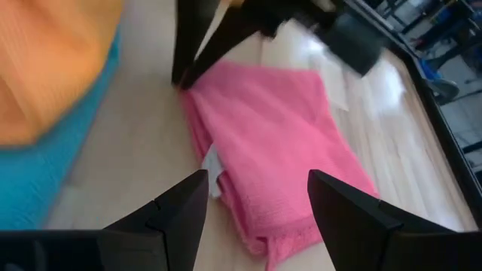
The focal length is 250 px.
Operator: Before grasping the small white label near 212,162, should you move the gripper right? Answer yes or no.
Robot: no
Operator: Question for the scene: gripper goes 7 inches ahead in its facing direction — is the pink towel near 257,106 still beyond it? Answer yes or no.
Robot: no
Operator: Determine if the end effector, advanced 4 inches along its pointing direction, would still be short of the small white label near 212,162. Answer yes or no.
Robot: no
